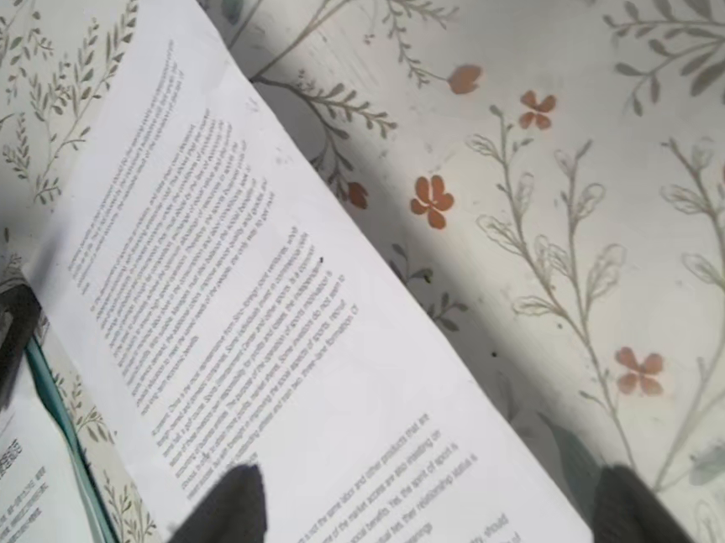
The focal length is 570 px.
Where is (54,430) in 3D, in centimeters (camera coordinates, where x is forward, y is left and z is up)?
(35.2, 16.6, -7.8)

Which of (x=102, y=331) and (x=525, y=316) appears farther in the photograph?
(x=102, y=331)

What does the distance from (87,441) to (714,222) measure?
12.80 inches

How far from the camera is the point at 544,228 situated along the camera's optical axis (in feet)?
0.55

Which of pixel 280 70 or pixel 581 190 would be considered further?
pixel 280 70

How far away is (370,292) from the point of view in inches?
8.24

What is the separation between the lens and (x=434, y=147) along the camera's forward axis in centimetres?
18.5

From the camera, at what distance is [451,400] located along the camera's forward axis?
196 mm

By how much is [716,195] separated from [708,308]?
2.8 cm

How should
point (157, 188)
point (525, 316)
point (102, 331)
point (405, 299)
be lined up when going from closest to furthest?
point (525, 316), point (405, 299), point (157, 188), point (102, 331)

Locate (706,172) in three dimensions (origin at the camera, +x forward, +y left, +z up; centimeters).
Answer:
(13.7, -9.1, 2.4)

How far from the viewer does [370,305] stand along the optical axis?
8.28 inches

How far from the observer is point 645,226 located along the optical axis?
149 mm

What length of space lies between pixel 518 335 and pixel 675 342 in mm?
46

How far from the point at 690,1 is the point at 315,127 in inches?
5.23

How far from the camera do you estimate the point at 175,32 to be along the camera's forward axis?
0.25 meters

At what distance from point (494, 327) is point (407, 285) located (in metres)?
0.03

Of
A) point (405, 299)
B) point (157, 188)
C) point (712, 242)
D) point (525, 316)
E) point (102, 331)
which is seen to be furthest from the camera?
point (102, 331)

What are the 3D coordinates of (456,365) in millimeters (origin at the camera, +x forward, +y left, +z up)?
(193, -32, -28)

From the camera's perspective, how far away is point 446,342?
194mm

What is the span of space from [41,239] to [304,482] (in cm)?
21.1

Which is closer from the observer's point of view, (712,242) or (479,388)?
(712,242)

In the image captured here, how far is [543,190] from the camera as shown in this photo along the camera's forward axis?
0.540ft
